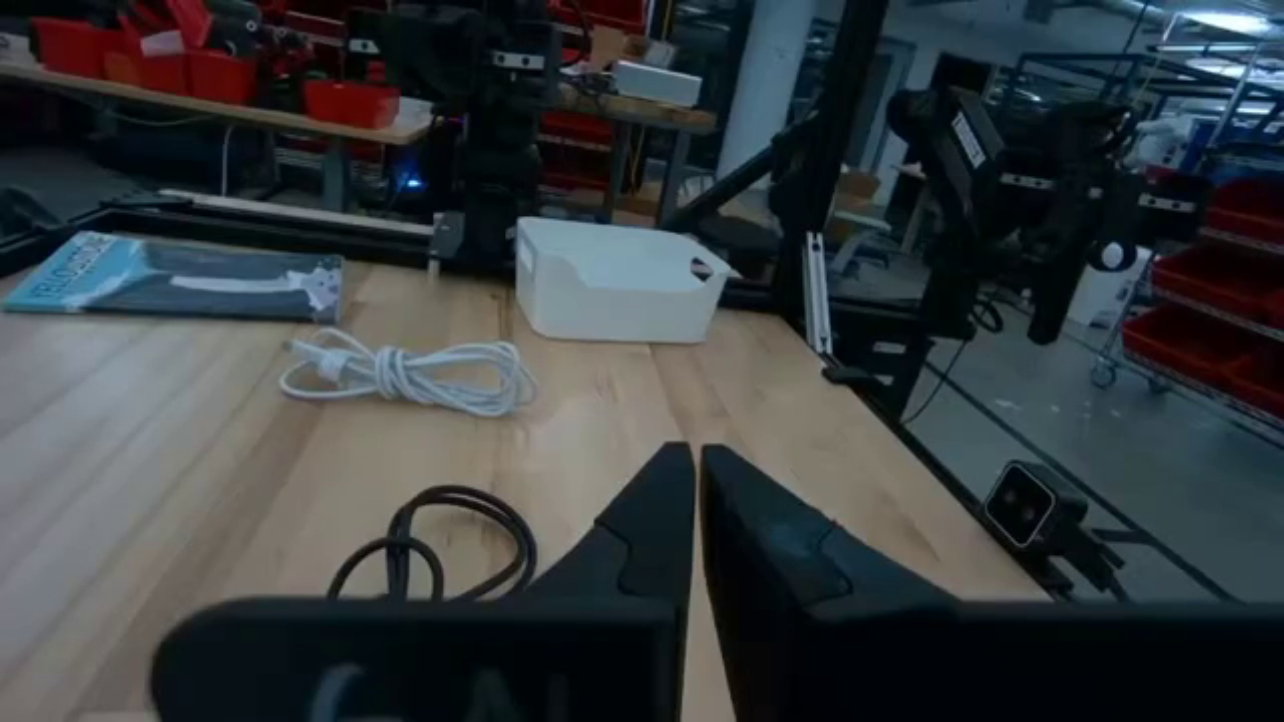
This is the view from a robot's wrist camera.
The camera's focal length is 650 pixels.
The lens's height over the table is 24.2cm.
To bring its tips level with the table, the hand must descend 18.1cm.
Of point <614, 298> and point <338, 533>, point <614, 298> is higher.
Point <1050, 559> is 1.5cm above the table.
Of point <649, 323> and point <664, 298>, point <649, 323> is lower.
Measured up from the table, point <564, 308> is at 2.5cm.
